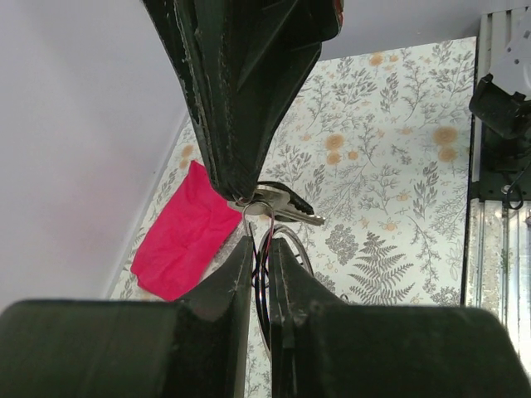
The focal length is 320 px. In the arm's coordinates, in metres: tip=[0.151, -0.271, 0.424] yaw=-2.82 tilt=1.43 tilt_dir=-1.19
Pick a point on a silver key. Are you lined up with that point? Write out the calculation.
Silver key: at (277, 198)
Going straight down, the gripper lands at: (378, 348)
Offset right in the picture ≈ 0.018 m (measured parallel to the ground, though from here the point appears left of the landing spot)
Offset up in the picture ≈ 0.010 m
Picture right, in the arm's axes = (cos(yaw), sin(yaw)) = (cos(-2.82), sin(-2.82)) = (-0.949, -0.316)
Picture up, in the arm's axes = (-sin(yaw), cos(yaw)) = (0.316, -0.949)
Move = offset right × picture right + offset up × picture up = 0.018 × (-0.949, -0.316) + 0.010 × (0.316, -0.949) = (-0.014, -0.015) m
Target = tip + move = (0.151, -0.271) + (-0.014, -0.015) = (0.137, -0.286) m
Length of the move = √((-0.014)² + (-0.015)²) = 0.021 m
Lined up (within 0.02 m)? 0.021 ≥ 0.02, so no
